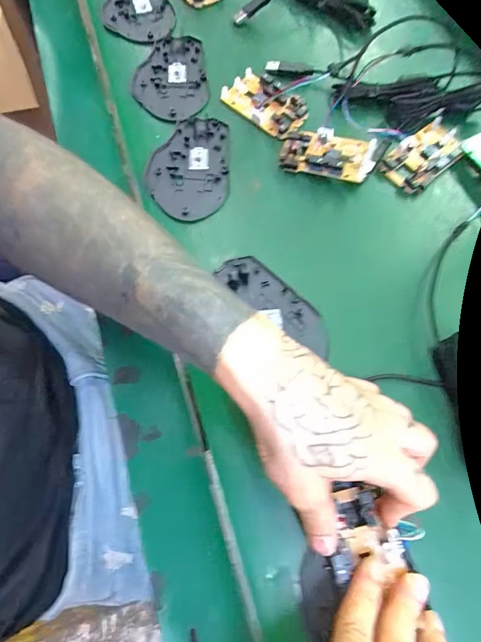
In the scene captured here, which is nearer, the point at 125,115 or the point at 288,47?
the point at 125,115

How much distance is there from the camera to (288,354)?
0.645ft

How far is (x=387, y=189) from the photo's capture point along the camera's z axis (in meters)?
0.346

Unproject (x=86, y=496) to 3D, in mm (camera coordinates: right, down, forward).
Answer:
(-146, 166, 358)

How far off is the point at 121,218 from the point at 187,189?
134mm

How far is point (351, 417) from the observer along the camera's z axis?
0.195 meters

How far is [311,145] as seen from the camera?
1.134 ft

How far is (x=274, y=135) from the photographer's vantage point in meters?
0.358

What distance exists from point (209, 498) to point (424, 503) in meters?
0.131

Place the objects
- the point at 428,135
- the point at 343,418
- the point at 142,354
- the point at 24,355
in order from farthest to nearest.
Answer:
the point at 428,135, the point at 24,355, the point at 142,354, the point at 343,418

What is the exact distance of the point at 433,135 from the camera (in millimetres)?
361

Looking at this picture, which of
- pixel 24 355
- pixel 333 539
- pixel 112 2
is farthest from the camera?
pixel 112 2

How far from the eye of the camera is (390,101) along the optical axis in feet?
1.212

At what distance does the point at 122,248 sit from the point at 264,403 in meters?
0.110

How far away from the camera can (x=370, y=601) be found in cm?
21.0

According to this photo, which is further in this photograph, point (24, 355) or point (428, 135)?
point (428, 135)

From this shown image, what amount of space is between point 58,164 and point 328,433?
20.5 cm

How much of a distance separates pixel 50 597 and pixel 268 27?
0.622 metres

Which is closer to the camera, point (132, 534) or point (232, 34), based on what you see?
point (132, 534)

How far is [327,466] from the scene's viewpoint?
0.189 meters

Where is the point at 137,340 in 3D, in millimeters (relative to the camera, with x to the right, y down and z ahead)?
(-80, 15, 291)

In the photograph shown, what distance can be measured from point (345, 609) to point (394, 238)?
10.94 inches

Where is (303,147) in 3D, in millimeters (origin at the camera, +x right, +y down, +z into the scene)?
(58, -160, 348)
